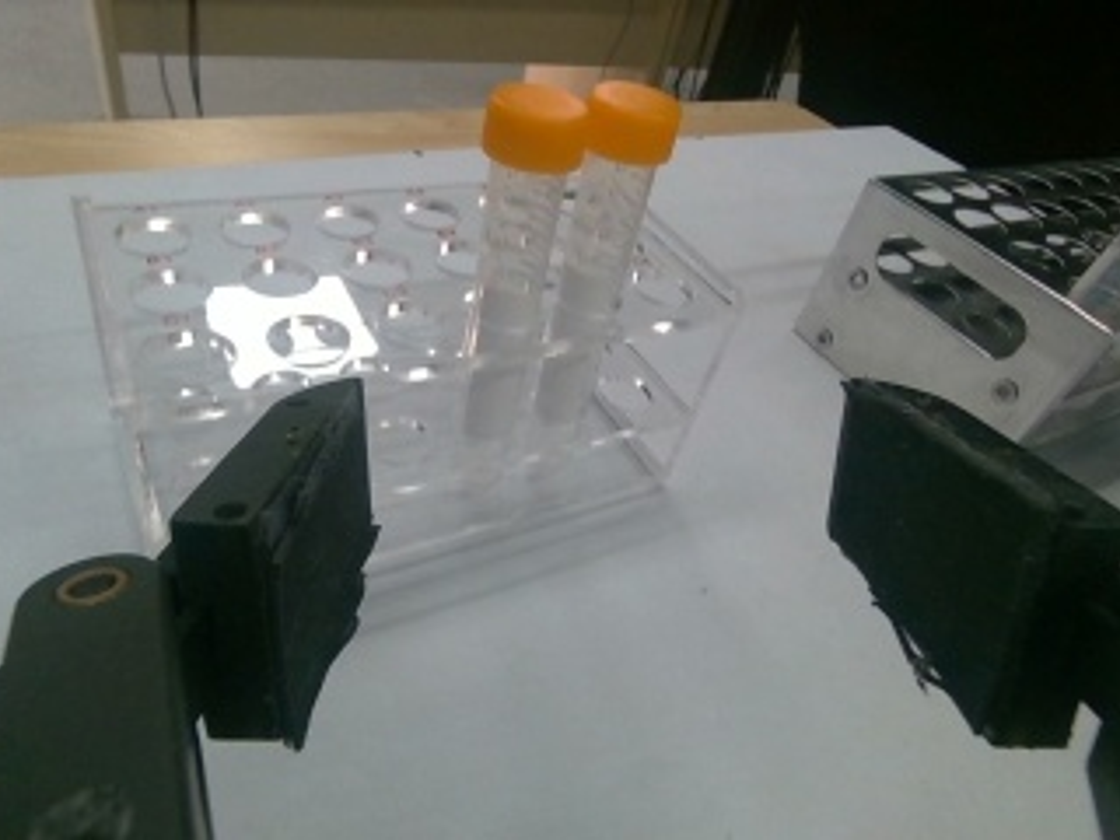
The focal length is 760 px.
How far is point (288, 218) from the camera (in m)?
0.197
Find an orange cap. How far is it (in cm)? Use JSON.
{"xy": [533, 113], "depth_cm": 14.4}
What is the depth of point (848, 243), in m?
0.303
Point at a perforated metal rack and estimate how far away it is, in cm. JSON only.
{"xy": [939, 313], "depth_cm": 27.9}
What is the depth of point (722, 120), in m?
0.578
